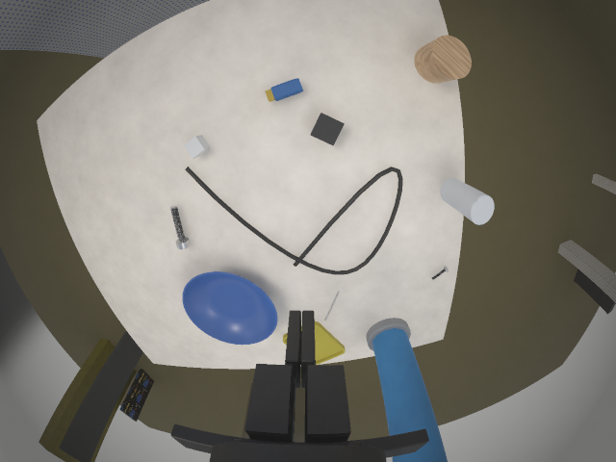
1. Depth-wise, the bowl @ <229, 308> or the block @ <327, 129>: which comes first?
block
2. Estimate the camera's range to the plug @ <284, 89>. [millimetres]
261
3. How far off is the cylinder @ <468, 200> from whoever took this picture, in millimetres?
258
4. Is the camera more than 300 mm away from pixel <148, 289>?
Yes.
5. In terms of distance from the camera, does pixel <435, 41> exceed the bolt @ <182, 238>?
No.
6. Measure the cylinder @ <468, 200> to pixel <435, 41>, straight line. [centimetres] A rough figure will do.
20
